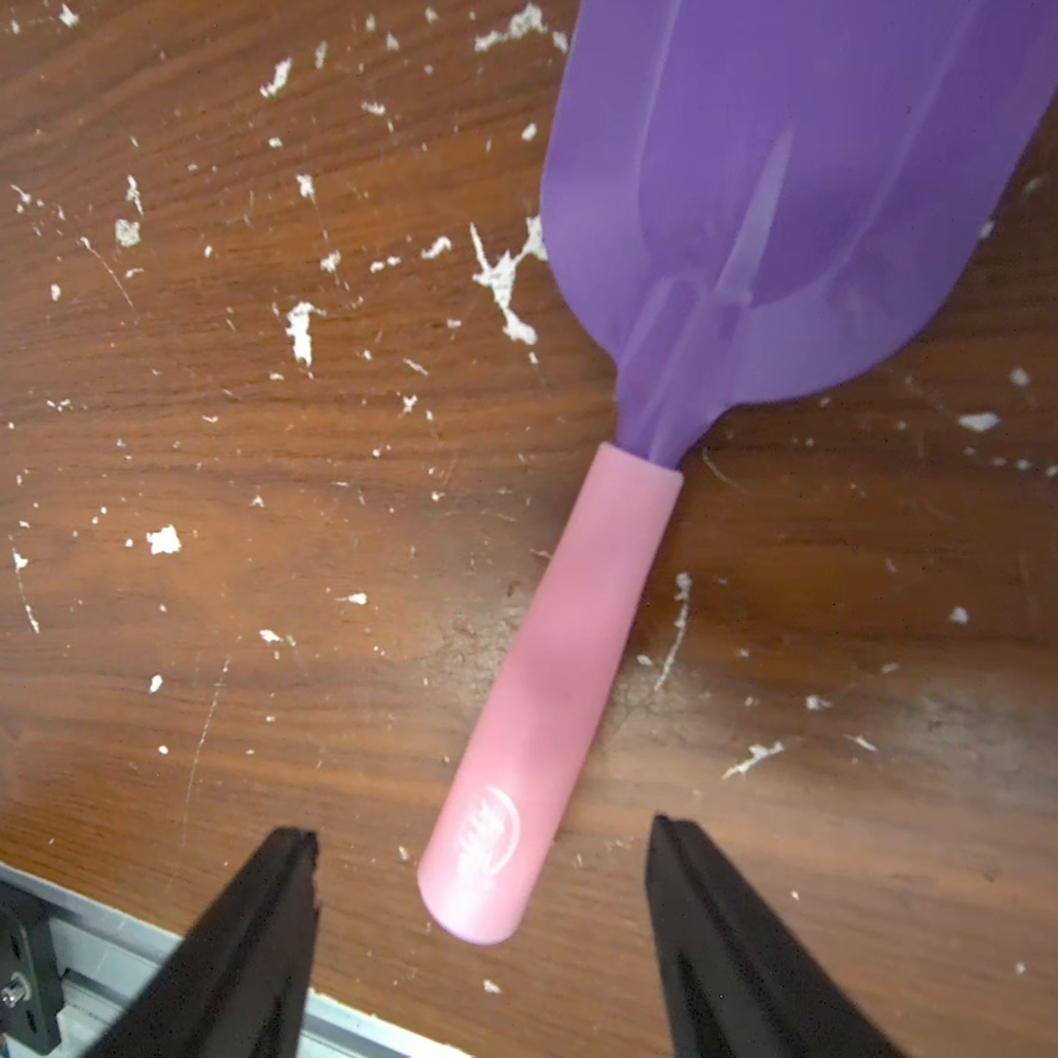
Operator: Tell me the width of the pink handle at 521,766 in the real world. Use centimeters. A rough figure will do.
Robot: 2 centimeters.
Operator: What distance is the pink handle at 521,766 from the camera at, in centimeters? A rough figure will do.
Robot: 13 centimeters.
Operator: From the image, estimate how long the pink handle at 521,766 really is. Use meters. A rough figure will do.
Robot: 0.10 meters.
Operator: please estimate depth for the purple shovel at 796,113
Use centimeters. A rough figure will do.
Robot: 11 centimeters.
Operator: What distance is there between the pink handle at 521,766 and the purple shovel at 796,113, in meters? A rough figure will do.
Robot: 0.12 meters.
